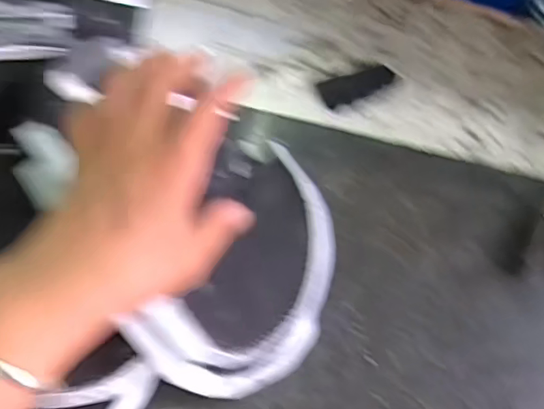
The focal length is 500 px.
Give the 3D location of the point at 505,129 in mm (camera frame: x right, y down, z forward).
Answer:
(294, -94, 624)

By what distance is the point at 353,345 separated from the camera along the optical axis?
397 millimetres

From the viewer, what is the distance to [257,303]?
1.177 ft

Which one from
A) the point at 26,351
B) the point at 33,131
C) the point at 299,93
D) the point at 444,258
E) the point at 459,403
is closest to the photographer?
the point at 26,351

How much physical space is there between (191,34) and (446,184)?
329 mm

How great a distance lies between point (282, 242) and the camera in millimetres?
389

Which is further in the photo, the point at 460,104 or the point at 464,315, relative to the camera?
the point at 460,104

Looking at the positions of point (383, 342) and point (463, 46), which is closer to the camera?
point (383, 342)

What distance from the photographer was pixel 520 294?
0.445 metres

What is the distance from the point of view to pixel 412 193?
0.492 meters

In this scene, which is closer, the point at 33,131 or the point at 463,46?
the point at 33,131

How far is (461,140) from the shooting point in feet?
1.908

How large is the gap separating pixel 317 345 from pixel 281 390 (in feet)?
0.150

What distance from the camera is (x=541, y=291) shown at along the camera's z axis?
0.449 metres

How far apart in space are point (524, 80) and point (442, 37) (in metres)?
0.121

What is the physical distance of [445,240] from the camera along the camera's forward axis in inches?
18.49

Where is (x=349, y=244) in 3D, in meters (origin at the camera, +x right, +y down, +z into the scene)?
(0.072, 0.036, 0.456)

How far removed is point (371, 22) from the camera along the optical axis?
63.6 centimetres

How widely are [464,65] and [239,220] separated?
0.453 metres

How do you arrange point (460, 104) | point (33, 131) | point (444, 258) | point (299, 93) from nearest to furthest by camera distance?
1. point (33, 131)
2. point (444, 258)
3. point (299, 93)
4. point (460, 104)

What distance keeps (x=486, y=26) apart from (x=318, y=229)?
1.200 ft

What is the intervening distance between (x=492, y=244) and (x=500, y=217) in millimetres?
41

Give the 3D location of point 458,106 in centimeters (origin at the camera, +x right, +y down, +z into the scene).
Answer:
(23.6, -12.3, 62.9)
